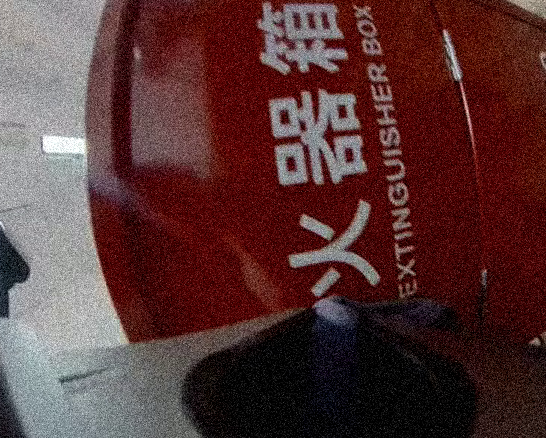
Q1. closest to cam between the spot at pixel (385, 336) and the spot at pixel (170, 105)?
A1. the spot at pixel (385, 336)

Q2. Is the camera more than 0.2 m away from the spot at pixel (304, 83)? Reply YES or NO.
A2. NO

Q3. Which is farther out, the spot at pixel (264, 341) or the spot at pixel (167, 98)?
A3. the spot at pixel (167, 98)

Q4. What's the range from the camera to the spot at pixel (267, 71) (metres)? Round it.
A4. 0.10 m

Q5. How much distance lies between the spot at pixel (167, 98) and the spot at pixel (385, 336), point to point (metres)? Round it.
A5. 0.14 m

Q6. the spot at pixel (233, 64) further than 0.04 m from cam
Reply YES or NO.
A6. YES

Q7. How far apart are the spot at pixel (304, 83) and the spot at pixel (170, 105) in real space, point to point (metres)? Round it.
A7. 0.07 m

